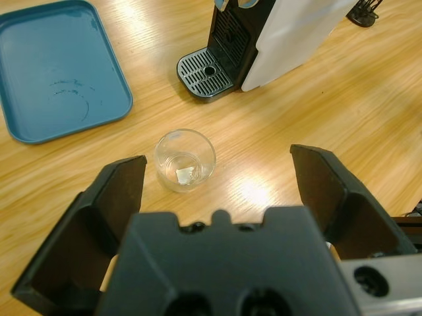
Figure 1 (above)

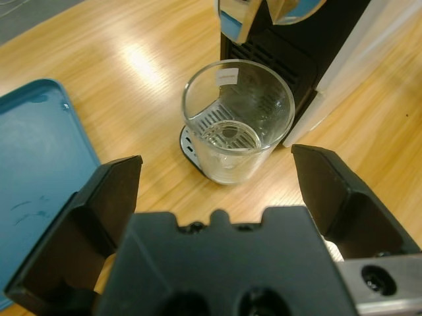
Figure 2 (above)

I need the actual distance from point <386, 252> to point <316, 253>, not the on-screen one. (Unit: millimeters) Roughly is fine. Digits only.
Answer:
34
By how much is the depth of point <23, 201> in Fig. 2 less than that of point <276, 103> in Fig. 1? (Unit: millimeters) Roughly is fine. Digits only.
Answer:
173
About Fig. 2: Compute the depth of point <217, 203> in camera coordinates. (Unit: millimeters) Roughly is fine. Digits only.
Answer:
211
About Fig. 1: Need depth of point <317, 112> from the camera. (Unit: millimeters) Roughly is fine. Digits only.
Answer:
395
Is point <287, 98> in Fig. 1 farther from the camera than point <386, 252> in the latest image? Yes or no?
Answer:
yes
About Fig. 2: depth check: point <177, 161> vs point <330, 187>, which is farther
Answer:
point <177, 161>
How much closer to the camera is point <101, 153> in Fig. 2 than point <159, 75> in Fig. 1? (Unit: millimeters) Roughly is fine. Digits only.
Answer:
109
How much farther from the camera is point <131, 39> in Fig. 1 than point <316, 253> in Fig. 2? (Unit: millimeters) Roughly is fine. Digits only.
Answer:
294
